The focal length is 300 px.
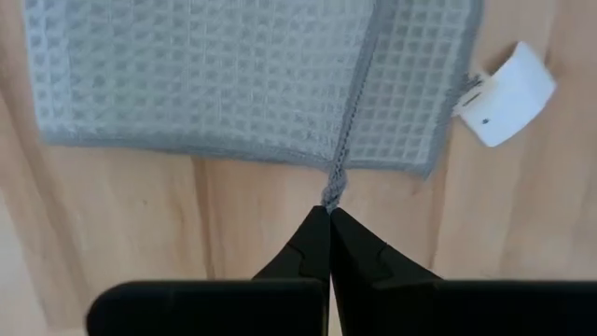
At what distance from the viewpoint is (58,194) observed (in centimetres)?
14.9

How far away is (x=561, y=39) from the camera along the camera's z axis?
153 millimetres

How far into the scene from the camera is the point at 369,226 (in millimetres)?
172

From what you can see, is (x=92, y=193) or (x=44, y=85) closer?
(x=44, y=85)

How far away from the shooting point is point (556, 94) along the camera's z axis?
0.161m

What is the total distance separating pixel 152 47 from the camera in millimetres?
128

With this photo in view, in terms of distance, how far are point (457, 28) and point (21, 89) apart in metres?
0.200

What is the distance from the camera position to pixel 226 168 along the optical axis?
0.508 feet

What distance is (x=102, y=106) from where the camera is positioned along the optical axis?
13.3 cm

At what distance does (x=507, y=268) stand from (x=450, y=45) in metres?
0.145

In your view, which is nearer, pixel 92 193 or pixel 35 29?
pixel 35 29

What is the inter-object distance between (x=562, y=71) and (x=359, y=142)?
0.379 feet

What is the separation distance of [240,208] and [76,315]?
11.3 centimetres

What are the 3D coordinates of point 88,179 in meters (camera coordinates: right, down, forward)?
(-0.106, 0.005, 0.149)

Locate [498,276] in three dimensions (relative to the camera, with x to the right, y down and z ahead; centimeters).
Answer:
(12.7, 6.8, 19.2)

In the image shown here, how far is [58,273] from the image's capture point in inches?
6.32

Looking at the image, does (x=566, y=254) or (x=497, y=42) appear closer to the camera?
(x=497, y=42)
